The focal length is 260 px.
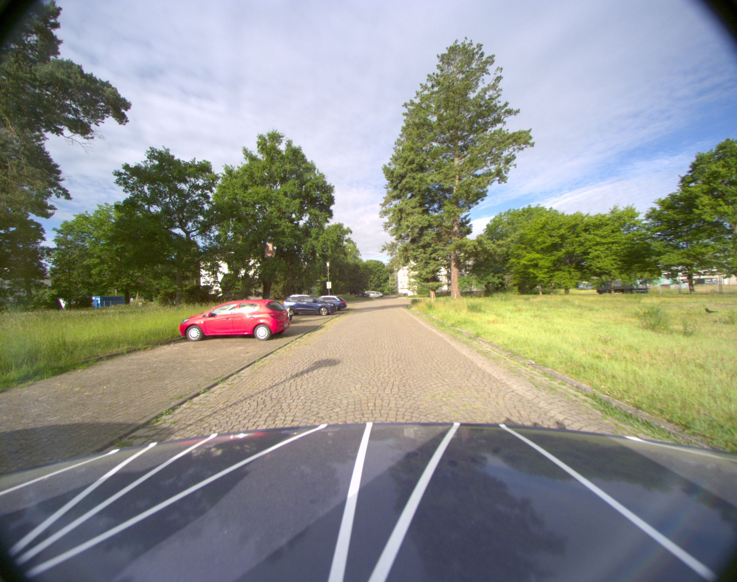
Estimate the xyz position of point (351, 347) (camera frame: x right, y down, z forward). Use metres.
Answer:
(-0.57, 1.63, 7.82)

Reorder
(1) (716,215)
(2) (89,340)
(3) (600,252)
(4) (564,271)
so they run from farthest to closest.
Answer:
(4) (564,271) > (3) (600,252) > (1) (716,215) > (2) (89,340)

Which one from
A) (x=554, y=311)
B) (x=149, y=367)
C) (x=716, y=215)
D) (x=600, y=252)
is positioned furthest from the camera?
(x=600, y=252)

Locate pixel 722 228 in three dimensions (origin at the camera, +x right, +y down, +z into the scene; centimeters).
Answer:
(2730, -508, 2002)

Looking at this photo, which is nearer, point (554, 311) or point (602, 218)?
point (554, 311)

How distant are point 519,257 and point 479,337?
123ft

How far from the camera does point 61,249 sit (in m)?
36.4

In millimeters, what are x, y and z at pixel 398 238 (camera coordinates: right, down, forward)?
(3505, -6880, 31862)

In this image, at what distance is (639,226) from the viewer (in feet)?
88.8

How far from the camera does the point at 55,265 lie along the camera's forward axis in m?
37.0

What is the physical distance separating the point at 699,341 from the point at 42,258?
205 ft

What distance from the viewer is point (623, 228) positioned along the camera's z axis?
1114 inches

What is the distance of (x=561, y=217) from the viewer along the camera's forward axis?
3324 centimetres

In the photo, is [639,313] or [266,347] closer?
[266,347]

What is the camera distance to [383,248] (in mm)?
36258

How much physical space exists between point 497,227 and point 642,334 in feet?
171

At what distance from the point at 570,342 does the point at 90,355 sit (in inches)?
524

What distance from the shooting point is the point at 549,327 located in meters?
9.89

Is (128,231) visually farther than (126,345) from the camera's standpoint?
Yes

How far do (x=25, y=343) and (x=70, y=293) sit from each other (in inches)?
1805

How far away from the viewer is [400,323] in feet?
45.7

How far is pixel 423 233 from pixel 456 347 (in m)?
25.4

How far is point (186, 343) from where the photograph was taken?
9.86 m
